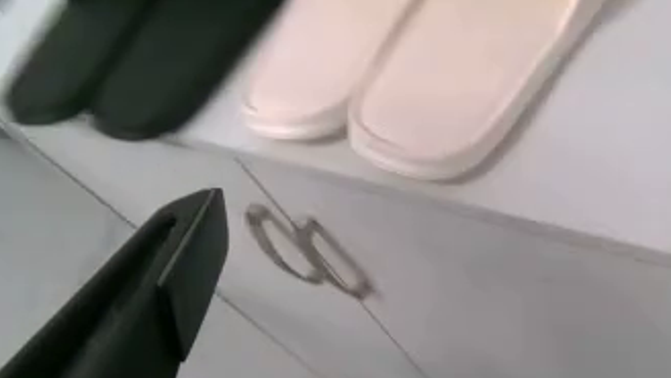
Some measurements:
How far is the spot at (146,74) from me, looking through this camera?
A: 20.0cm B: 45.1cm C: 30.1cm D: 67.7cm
B: 45.1cm
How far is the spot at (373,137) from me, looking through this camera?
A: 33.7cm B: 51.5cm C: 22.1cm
A: 33.7cm
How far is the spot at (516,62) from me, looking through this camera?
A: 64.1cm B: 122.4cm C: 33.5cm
C: 33.5cm
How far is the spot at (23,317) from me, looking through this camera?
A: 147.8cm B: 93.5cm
A: 147.8cm
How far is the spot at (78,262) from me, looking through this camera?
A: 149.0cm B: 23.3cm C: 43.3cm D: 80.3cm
A: 149.0cm
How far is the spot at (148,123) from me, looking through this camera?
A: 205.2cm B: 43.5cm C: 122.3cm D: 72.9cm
B: 43.5cm
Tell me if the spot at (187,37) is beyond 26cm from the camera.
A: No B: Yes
B: Yes
